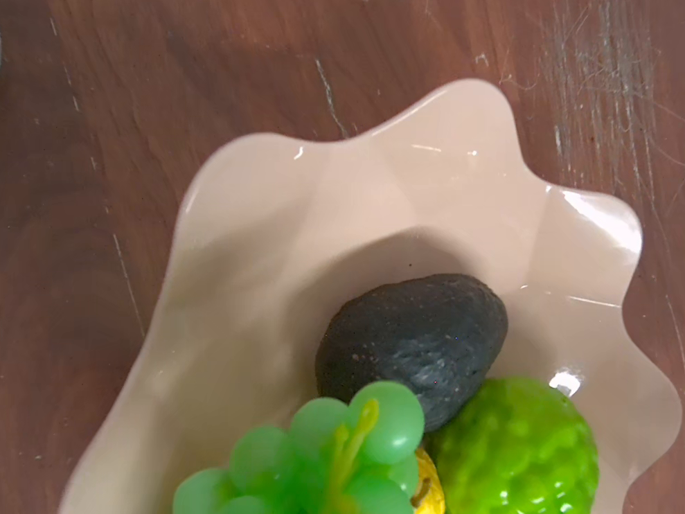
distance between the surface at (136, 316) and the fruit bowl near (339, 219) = 8.4 cm
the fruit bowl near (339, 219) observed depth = 19.2 cm
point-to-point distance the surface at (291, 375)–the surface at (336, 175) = 7.6 cm
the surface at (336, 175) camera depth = 18.1 cm
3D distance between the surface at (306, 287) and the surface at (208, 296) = 4.6 cm
